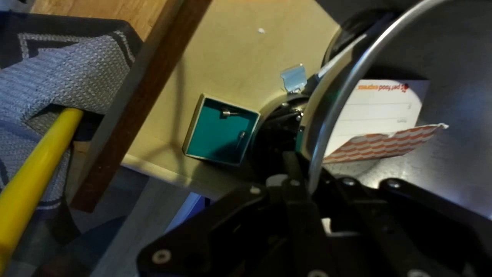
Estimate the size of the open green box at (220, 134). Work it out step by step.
Physical span ≈ 7.4 cm
Edge pixels: (212, 162), (230, 104)
Span in pixels = √((230 - 212)² + (162 - 104)²) = 61 px
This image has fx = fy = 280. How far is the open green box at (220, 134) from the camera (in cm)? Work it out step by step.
Distance = focal length · physical span / span in pixels = 280 · 7.4 / 61 = 34.0 cm
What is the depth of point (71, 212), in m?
1.479
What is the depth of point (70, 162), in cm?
137.1
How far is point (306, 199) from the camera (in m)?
0.110
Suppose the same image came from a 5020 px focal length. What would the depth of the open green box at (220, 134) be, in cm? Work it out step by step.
Distance = focal length · physical span / span in pixels = 5020 · 7.4 / 61 = 609.0 cm
